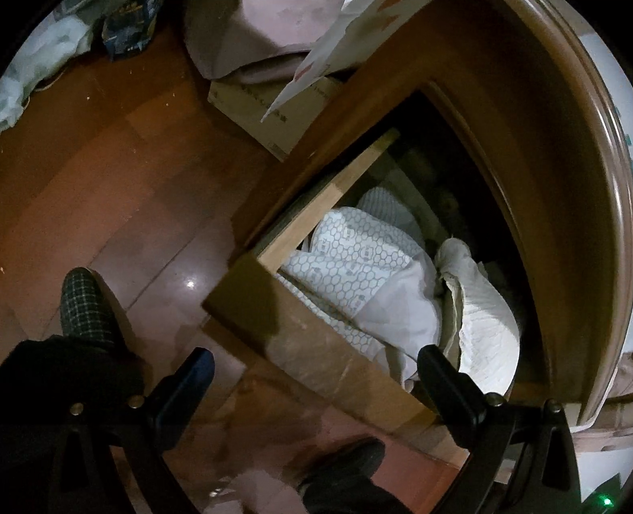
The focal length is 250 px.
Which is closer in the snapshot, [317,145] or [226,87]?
[317,145]

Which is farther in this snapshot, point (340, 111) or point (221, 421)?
point (221, 421)

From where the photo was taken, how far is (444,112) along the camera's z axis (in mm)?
102

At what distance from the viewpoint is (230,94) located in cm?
40.3

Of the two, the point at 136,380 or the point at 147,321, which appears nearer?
the point at 136,380

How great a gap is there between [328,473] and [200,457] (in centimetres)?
24.7

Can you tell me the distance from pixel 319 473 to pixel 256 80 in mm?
734

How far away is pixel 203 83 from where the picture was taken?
0.449 m

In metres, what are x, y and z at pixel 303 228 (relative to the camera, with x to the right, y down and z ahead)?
(-0.007, -0.015, 0.133)

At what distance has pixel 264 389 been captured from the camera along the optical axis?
379 millimetres

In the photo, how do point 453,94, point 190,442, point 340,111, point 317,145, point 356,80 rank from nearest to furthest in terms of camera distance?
point 453,94
point 356,80
point 340,111
point 317,145
point 190,442

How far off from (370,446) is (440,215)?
19.43 inches

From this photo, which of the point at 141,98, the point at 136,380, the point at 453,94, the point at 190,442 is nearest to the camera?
the point at 453,94

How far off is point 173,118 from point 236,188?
0.760 feet

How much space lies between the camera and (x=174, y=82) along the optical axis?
16.39 inches

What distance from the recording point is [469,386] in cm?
6.7

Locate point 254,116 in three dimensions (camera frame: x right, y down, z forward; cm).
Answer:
(-12.1, -28.2, 42.7)

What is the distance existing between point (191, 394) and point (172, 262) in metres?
0.359

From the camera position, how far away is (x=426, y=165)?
0.760 feet

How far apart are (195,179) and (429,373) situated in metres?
0.468

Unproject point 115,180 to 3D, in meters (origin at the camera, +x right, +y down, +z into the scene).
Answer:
(-0.375, -0.152, 0.336)

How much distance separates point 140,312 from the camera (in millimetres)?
327

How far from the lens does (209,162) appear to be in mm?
430
